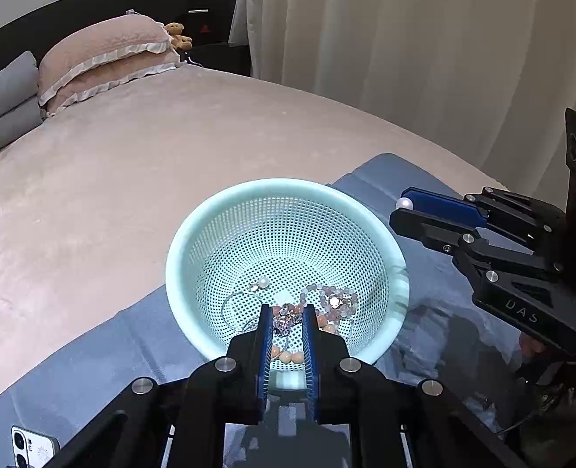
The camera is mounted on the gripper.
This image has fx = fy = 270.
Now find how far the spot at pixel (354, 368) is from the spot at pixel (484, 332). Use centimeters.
30.3 cm
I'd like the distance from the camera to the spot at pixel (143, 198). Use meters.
0.369 m
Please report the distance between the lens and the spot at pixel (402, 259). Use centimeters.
23.4 cm
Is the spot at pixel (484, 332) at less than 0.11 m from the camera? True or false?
False
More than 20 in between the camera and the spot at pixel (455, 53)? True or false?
True
